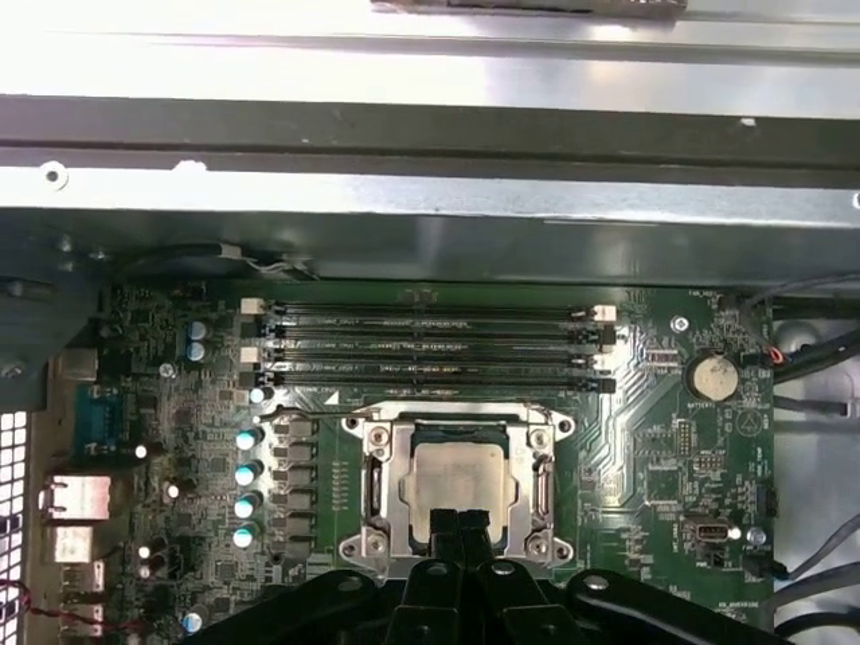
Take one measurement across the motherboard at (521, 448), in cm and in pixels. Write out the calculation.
Physical size ~ 29.9 cm
Edge pixels: (79, 465), (773, 439)
Size in pixels = sqrt((773 - 79)**2 + (465 - 439)**2) = 694 px
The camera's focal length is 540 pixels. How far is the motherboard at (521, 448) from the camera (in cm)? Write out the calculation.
Depth = focal length * physical size / size in pixels = 540 * 29.9 / 694 = 23.3 cm
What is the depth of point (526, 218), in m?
0.092
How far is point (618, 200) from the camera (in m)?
0.090
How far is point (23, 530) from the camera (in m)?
0.195
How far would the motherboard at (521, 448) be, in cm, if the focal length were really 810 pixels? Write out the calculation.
Depth = focal length * physical size / size in pixels = 810 * 29.9 / 694 = 34.9 cm
